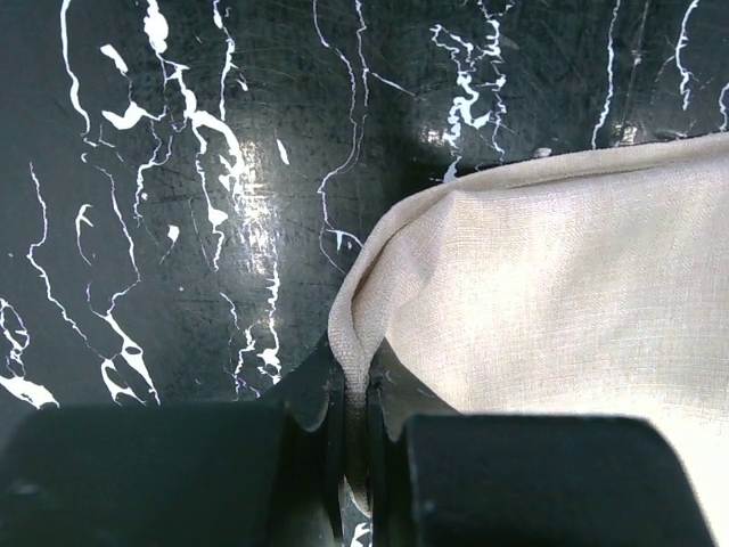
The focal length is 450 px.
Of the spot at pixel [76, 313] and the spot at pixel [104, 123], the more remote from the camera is the spot at pixel [76, 313].
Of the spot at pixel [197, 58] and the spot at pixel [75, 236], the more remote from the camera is the spot at pixel [75, 236].
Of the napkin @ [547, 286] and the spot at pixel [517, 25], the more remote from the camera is the napkin @ [547, 286].
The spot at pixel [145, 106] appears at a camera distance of 16.9 centimeters.
